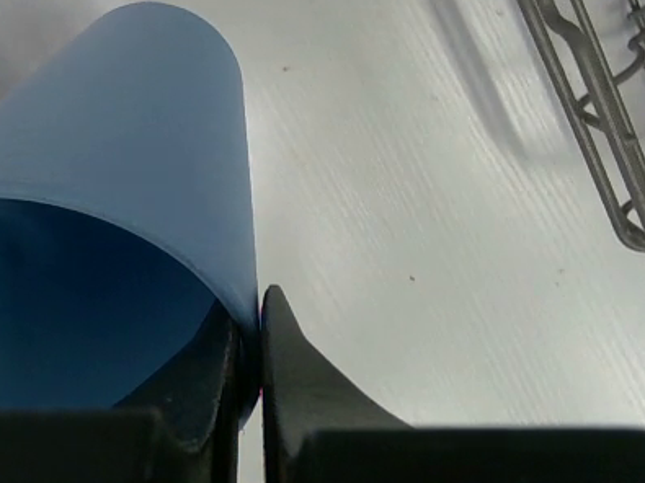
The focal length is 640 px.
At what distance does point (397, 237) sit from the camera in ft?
1.17

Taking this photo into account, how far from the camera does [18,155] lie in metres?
0.10

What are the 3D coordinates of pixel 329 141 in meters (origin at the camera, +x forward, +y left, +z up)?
(0.332, -0.003, 0.052)

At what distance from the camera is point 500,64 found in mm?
323

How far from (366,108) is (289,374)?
25.0 cm

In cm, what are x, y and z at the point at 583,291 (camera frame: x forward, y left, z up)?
(38.1, -14.8, -2.8)

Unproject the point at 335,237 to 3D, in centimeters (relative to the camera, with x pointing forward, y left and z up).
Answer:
(35.5, -0.6, 0.2)

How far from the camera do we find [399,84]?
0.32m

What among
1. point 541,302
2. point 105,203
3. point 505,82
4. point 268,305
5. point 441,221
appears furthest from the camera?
point 541,302

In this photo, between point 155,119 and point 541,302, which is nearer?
point 155,119

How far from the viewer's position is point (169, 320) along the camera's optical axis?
16.8cm

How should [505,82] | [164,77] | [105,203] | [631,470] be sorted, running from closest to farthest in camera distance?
1. [631,470]
2. [105,203]
3. [164,77]
4. [505,82]

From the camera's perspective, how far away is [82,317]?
0.17 metres

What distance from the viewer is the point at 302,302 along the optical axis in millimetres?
371

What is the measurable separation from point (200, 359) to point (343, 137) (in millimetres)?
247

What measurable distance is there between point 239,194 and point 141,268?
0.167 feet

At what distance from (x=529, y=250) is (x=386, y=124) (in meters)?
0.11

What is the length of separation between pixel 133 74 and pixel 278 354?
83 millimetres

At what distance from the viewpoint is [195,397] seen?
0.08m

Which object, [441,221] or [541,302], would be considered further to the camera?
[541,302]

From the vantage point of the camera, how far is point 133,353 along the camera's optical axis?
16.4cm

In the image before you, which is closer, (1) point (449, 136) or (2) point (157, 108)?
(2) point (157, 108)
